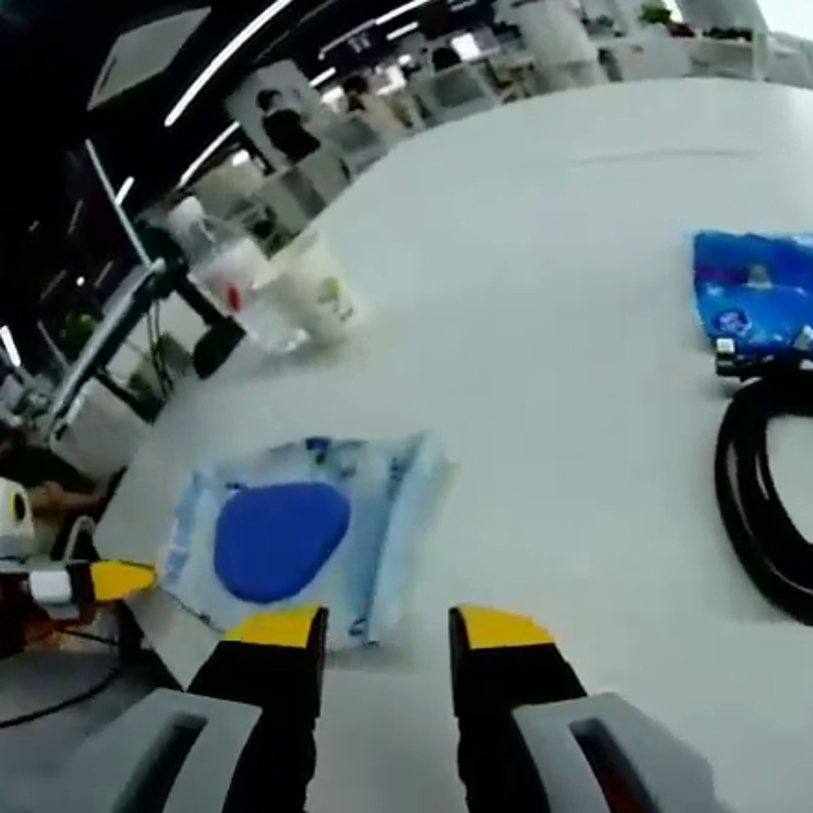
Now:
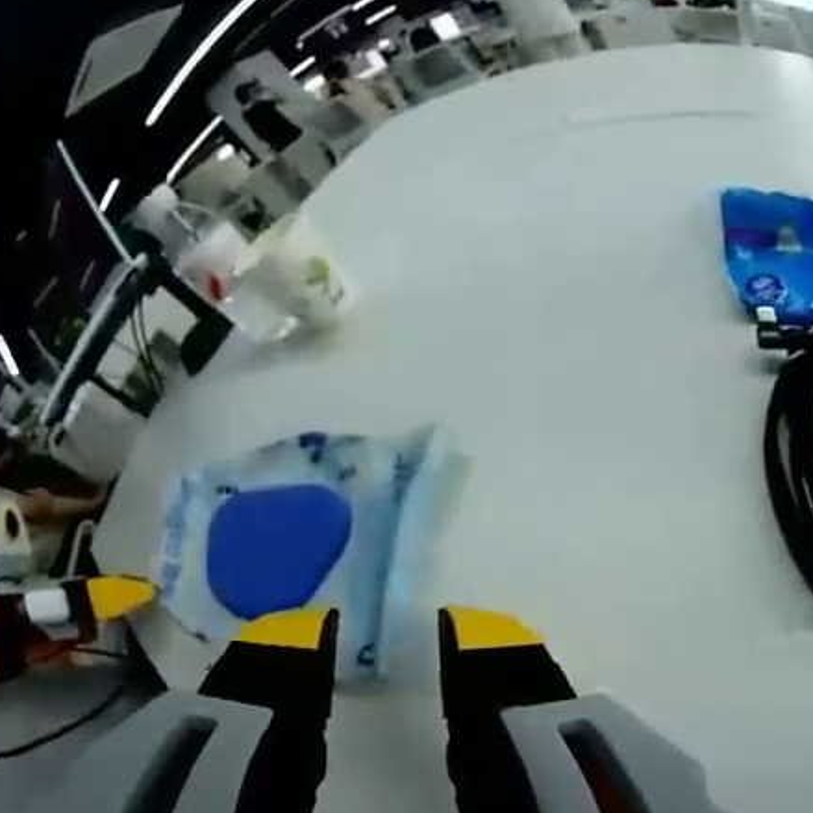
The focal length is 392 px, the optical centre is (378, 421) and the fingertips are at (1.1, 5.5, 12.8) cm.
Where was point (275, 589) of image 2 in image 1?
[277, 576]
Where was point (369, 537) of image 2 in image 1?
[364, 531]
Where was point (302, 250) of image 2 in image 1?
[318, 271]
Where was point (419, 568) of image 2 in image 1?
[409, 559]
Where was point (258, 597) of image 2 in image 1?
[261, 582]
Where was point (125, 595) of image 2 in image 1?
[125, 580]
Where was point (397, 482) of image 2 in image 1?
[391, 482]
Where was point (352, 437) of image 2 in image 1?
[354, 442]
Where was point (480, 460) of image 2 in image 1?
[466, 467]
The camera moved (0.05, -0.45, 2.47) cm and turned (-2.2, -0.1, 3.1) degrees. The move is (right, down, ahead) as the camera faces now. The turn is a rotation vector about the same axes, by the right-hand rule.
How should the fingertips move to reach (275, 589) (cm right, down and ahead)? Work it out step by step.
Match in image 1: (277, 576)
Lens distortion: too large to triangulate
Estimated depth ≈ 16.8 cm
Right of the camera ≈ -4.9 cm
Down from the camera ≈ 7.9 cm
From the fingertips = (right, down, depth) − fingertips = (-4.9, 7.9, 16.8) − (1.1, 5.5, 12.8) = (-6.0, 2.4, 4.0) cm
If I closed now, would that point be between the fingertips? no
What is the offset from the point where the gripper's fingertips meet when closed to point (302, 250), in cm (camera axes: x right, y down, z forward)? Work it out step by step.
Match in image 1: (318, 271)
Lens distortion: small
Corrected for the turn = (318, 271) rotated by (2.2, 0.1, -3.1) degrees = (309, 257)
Parallax in x = 309 − 302 = 7 px, too small to triangulate
Estimated depth ≈ 24.9 cm
Right of the camera ≈ -5.2 cm
Down from the camera ≈ -11.8 cm
From the fingertips = (right, down, depth) − fingertips = (-5.2, -11.8, 24.9) − (1.1, 5.5, 12.8) = (-6.3, -17.3, 12.1) cm
If I closed now, would that point be between the fingertips? no
